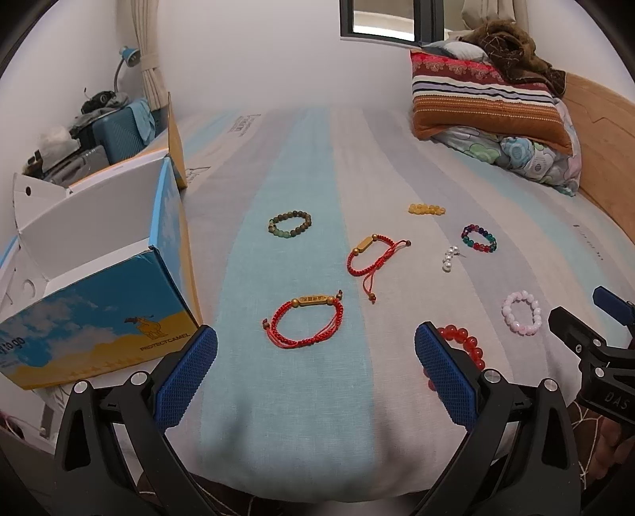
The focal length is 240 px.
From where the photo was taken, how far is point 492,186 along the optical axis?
50.4 cm

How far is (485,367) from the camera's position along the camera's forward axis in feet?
0.586

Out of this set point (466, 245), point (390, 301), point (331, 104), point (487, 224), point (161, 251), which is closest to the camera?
point (161, 251)

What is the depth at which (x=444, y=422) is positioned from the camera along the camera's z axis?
14.8 centimetres

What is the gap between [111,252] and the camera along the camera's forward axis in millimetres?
300

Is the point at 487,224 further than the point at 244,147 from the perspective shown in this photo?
No

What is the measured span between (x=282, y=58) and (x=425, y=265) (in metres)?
1.208

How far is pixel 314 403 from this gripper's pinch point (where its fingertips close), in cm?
8.9

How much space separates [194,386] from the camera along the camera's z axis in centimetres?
8.0

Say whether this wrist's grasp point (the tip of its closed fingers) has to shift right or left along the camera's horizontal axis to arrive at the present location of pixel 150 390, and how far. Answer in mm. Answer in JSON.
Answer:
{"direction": "left", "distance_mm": 55}

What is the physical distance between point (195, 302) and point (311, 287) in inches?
4.83

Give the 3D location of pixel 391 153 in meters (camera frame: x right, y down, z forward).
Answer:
(0.220, -0.316, 0.641)

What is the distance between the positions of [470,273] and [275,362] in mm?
255

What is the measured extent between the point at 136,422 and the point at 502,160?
105.8 cm

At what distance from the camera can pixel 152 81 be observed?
773 mm

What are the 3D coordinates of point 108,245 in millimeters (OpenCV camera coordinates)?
(-339, -26, 291)

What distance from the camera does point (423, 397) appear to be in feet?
0.551

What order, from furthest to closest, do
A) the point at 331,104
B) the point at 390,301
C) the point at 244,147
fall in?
the point at 331,104, the point at 244,147, the point at 390,301

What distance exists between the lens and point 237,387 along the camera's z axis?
18.0 cm

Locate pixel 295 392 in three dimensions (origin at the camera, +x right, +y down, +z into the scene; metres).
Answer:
(-0.016, 0.107, 0.178)

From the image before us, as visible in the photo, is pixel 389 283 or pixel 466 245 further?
pixel 466 245

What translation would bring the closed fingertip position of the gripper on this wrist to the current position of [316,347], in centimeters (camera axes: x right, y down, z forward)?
(0.1, 4.2, 7.8)

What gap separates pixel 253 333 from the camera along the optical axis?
0.218 m

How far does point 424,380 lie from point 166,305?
8.72 inches

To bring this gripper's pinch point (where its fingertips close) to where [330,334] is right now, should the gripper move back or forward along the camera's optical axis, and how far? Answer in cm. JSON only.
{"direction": "forward", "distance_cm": 8.5}

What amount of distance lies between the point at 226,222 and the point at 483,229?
414 millimetres

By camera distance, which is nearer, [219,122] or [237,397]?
[237,397]
